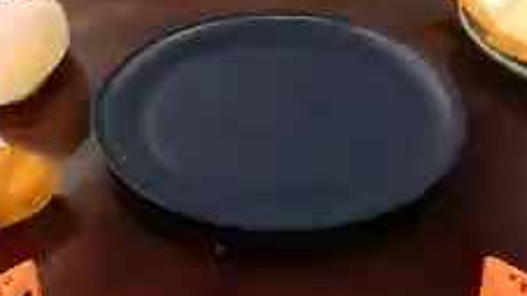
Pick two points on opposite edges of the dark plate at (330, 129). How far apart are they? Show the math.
Real size ≈ 24.4 cm
Edges: (92, 129), (465, 129)
Size in the image = 465 - 92 = 373 px
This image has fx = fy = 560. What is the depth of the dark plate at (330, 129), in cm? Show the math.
Distance from the camera = focal length · real size / size in the image = 560 · 24.4 / 373 = 36.6 cm
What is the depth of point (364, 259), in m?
0.304
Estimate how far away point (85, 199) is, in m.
0.340
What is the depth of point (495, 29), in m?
0.436
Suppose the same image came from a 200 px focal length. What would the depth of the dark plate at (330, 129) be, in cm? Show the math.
Distance from the camera = focal length · real size / size in the image = 200 · 24.4 / 373 = 13.1 cm
